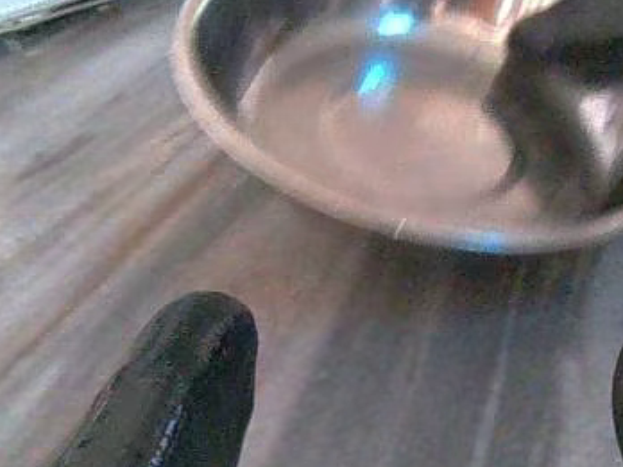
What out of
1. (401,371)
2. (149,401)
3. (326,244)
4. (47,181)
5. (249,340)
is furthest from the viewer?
(47,181)

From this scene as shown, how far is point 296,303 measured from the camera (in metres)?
0.214

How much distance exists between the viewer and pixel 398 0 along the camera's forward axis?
305mm

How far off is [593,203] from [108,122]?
0.207 metres

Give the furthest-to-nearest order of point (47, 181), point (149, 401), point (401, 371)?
point (47, 181) → point (401, 371) → point (149, 401)

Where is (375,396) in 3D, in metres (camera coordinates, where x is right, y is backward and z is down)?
(0.016, -0.180, 0.041)

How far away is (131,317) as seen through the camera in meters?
0.216

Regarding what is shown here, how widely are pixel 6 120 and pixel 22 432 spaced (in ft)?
0.653

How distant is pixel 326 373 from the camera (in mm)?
189

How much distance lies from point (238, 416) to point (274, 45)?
0.707 ft

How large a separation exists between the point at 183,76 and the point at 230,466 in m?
0.161

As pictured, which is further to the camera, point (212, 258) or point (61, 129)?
point (61, 129)

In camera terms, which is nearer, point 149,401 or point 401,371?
point 149,401

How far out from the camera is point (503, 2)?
0.996 feet

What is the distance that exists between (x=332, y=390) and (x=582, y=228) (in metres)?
0.078

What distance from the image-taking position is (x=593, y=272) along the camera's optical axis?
0.701ft

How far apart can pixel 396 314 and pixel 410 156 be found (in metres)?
0.083

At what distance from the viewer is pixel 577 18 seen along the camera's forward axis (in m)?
0.272

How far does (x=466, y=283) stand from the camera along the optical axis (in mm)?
214

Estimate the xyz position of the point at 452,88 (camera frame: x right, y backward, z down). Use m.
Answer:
(0.057, -0.297, -0.059)

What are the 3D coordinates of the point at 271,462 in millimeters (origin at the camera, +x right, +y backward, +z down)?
(-9, -165, 53)

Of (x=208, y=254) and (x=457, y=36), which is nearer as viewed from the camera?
(x=208, y=254)

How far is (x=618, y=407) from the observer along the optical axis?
0.329 feet
